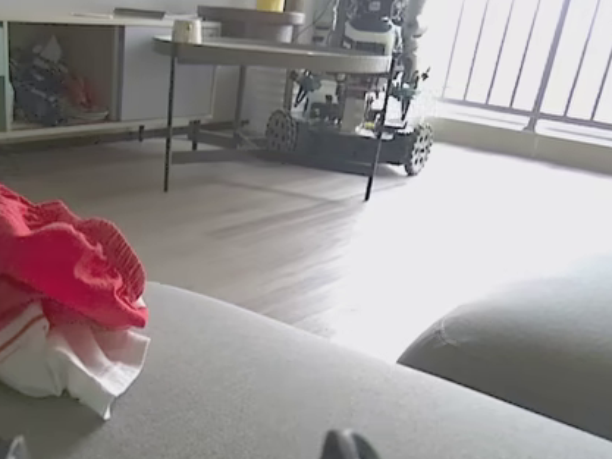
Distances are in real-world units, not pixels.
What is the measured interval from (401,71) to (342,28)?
0.869 feet

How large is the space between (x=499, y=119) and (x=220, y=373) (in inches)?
134.93

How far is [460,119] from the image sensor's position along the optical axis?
3661 millimetres

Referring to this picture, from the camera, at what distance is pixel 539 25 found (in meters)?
3.586

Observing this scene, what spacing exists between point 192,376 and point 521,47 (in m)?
3.476

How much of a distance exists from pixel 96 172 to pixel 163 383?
6.982 ft

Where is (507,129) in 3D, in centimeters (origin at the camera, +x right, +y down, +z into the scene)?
(86.9, -42.7, 356.3)

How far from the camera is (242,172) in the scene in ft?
8.679

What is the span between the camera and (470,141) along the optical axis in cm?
364.2

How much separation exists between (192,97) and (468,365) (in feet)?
7.801

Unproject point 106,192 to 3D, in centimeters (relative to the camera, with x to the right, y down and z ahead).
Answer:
(-60.7, -11.8, 221.4)

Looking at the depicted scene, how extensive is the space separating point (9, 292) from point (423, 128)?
2736mm

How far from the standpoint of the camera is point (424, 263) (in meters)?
1.919

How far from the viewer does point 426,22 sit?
2987mm

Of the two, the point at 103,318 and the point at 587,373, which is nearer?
the point at 103,318

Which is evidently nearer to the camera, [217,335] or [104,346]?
[104,346]

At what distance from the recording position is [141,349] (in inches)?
16.54

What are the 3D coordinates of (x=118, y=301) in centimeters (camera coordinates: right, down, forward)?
(-10.3, 3.9, 39.7)

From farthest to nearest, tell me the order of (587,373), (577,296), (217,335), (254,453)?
(577,296)
(587,373)
(217,335)
(254,453)

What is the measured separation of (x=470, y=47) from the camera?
375.5 cm

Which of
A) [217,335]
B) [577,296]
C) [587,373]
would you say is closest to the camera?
[217,335]

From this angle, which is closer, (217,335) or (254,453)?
(254,453)

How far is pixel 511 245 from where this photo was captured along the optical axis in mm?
2177
